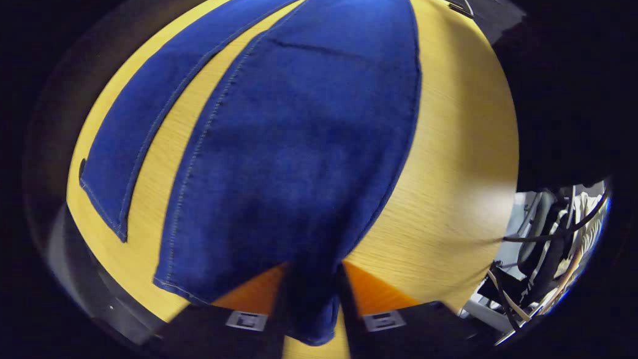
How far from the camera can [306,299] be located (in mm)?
128

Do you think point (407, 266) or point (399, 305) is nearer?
point (399, 305)

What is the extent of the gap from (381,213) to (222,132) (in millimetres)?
152

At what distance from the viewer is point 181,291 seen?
0.394ft

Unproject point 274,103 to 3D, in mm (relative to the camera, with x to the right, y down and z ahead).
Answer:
(-38, -74, 154)

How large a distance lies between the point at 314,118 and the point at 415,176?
0.322 feet

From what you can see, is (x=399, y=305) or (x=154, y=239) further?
(x=154, y=239)

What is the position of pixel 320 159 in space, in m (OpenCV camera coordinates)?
(0.001, -0.017, 0.147)

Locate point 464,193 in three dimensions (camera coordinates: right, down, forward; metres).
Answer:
(0.135, 0.015, 0.145)

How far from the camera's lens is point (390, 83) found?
0.525 feet

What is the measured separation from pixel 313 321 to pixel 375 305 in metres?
0.085

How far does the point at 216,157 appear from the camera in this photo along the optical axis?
0.487 feet

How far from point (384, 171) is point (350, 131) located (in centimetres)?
4.5

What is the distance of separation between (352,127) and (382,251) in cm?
11.4

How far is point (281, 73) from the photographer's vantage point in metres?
0.158

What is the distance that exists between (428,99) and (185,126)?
244 millimetres

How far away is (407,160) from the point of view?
0.149 m

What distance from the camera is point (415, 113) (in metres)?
0.155

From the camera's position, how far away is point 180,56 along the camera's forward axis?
0.167m

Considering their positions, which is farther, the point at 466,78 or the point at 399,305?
the point at 466,78

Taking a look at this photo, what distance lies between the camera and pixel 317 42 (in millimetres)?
165
